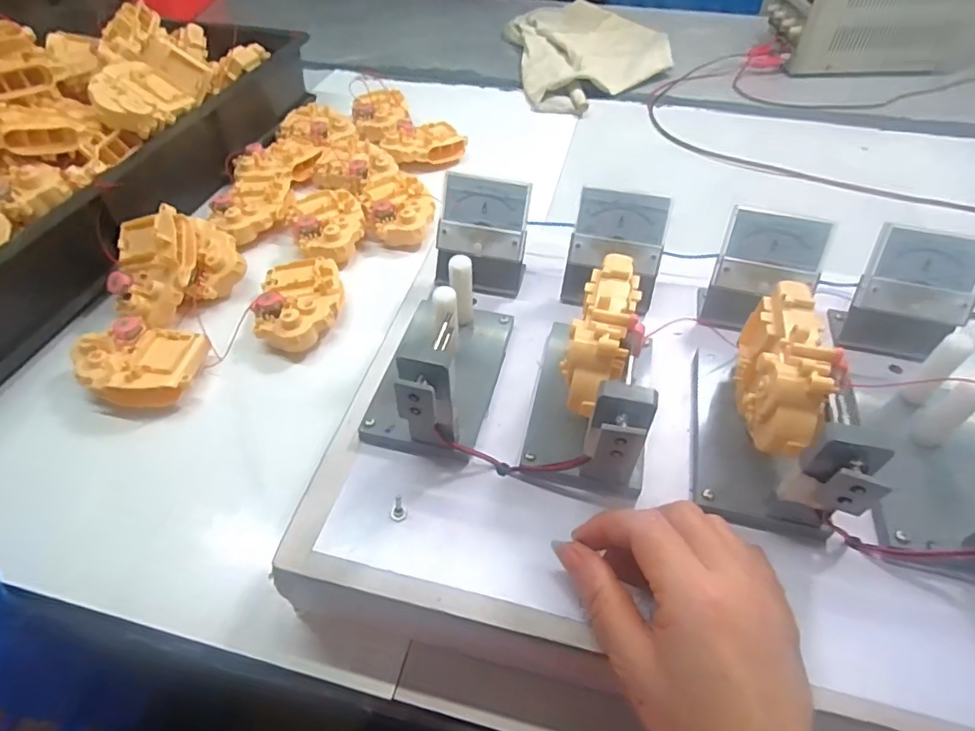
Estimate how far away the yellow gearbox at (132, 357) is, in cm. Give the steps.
Opposite edges: (71, 357), (207, 357)
Actual span ≈ 10.9 cm
Span in pixels = 207 - 71 = 136 px
Focal length ≈ 550 px
Depth = focal length * actual span / span in pixels = 550 * 10.9 / 136 = 44.1 cm
